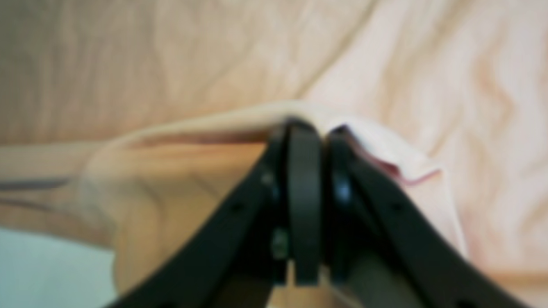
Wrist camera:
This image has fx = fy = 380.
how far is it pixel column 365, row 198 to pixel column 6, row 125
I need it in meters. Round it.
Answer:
Approx. 0.37 meters.
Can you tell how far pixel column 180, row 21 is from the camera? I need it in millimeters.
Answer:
Approx. 287 millimeters.
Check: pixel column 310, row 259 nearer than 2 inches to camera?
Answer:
Nope.
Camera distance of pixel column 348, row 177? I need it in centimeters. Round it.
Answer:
Approx. 9 centimeters.
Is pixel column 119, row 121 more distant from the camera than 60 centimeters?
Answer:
Nope.
